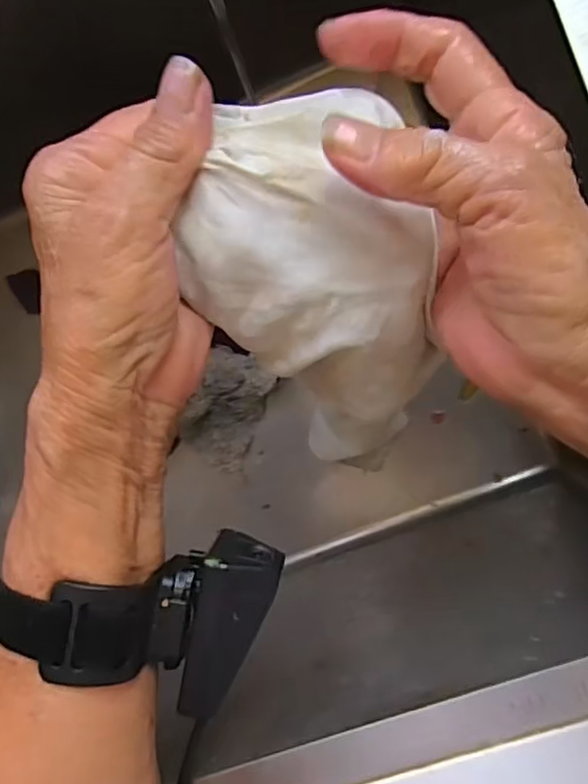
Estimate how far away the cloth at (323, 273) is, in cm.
24.1
